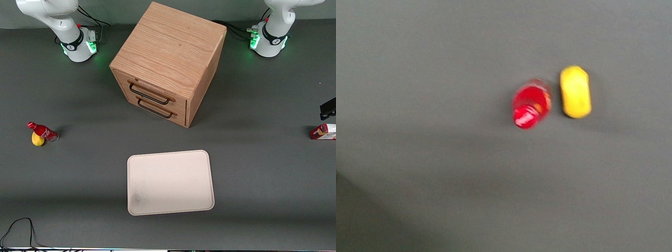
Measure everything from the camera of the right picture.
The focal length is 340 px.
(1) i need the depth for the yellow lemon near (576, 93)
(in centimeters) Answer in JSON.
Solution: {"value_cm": 51}
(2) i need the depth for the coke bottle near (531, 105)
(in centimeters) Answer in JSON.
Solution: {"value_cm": 41}
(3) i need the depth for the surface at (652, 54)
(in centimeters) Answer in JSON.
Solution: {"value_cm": 52}
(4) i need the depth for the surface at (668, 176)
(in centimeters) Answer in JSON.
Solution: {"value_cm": 57}
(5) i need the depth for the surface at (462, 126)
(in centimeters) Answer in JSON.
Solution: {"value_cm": 60}
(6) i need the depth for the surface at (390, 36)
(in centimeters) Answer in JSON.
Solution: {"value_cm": 58}
